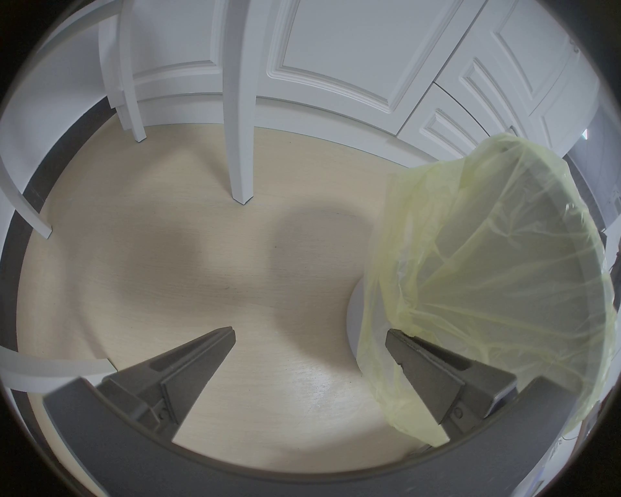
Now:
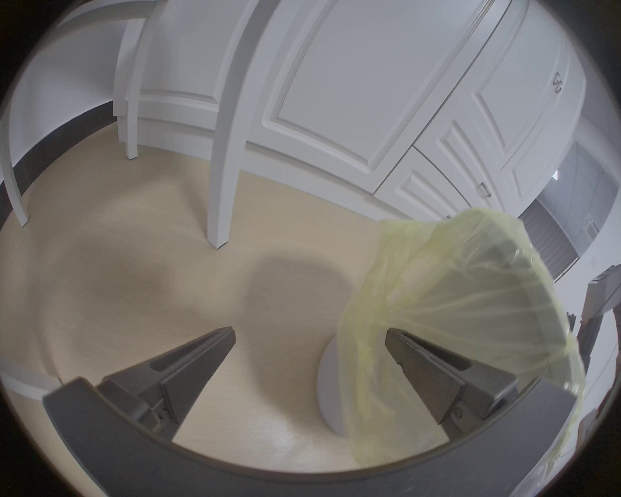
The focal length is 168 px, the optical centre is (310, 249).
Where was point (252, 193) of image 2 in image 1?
[269, 147]
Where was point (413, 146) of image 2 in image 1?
[435, 82]
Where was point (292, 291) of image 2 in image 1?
[321, 237]
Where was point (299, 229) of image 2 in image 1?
[322, 177]
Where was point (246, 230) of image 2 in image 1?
[269, 183]
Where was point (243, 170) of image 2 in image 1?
[256, 126]
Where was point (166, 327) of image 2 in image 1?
[206, 284]
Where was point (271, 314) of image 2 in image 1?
[302, 260]
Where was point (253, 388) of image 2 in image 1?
[290, 330]
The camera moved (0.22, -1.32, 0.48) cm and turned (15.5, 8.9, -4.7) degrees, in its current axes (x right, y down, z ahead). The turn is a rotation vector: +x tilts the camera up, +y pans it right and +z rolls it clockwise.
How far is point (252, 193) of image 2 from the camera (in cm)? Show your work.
Same point in image 1: (269, 147)
Lens distortion: too large to triangulate
Estimated depth ≈ 36.7 cm
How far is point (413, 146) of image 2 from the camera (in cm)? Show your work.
Same point in image 1: (435, 82)
Lens distortion: too large to triangulate
Estimated depth ≈ 35.1 cm
